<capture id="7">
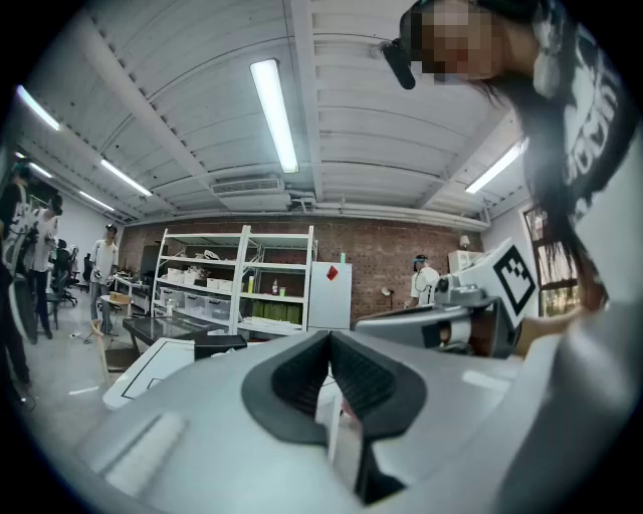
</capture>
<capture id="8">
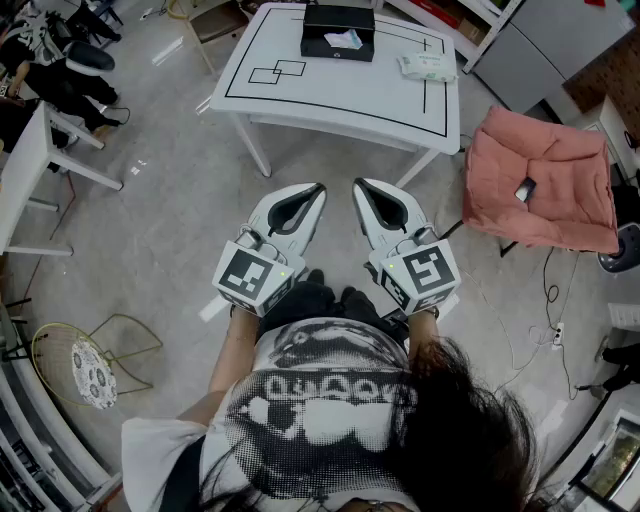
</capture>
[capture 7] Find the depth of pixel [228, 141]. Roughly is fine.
1.5m
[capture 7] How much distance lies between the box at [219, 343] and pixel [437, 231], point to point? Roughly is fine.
3.7m
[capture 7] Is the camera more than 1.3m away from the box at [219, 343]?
No
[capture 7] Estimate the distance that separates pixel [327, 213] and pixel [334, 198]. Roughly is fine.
0.5m
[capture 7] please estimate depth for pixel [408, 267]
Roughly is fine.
2.6m
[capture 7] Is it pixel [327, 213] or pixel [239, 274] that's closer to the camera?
Pixel [239, 274]
